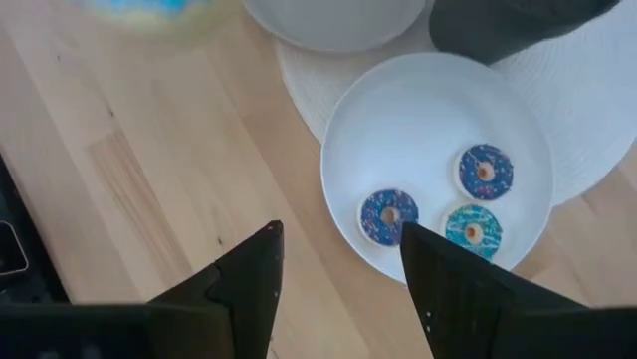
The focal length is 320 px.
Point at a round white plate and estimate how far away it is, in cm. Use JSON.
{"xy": [323, 25], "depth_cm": 29.4}
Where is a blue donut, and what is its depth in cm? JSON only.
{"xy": [472, 222], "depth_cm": 25.7}
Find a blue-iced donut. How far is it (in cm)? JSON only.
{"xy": [388, 208], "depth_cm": 25.8}
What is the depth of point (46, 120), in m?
0.27
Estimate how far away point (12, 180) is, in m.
0.27
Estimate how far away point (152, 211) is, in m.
0.27
